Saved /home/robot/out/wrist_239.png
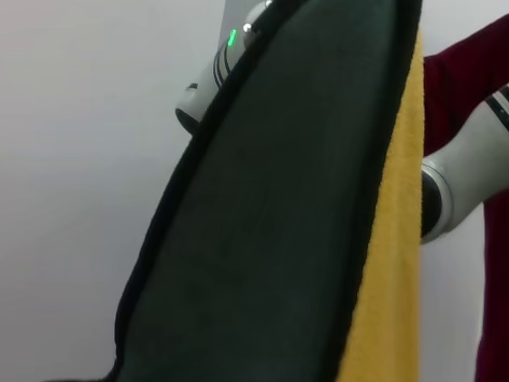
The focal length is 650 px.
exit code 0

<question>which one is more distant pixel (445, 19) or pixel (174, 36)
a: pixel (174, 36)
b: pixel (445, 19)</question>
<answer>b</answer>
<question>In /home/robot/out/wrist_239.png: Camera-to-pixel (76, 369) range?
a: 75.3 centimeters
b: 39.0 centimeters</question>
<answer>a</answer>
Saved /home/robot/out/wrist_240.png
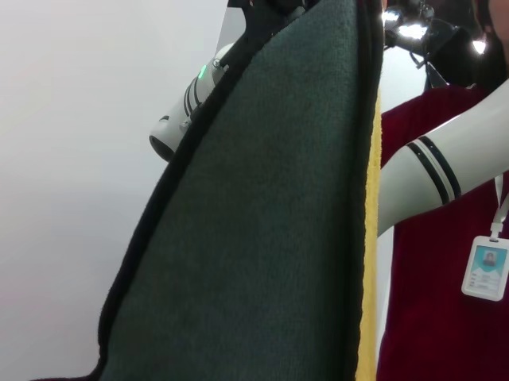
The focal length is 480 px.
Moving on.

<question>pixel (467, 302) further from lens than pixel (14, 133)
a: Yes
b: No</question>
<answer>a</answer>
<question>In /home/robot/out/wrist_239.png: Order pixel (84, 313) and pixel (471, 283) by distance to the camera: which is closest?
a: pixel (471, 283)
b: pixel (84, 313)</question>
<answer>b</answer>
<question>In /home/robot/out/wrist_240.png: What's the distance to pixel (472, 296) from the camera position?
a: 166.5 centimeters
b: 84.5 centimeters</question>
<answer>b</answer>
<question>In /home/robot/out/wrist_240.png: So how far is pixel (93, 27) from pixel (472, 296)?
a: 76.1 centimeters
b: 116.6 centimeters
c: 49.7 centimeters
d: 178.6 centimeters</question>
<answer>a</answer>
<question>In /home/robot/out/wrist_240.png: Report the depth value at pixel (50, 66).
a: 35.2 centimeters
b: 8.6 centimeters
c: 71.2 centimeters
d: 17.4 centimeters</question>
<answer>c</answer>
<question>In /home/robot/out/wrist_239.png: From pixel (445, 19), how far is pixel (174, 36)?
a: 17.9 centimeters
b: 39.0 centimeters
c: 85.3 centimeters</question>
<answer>c</answer>
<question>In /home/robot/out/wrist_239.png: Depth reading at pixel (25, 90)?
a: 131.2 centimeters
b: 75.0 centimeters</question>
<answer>b</answer>
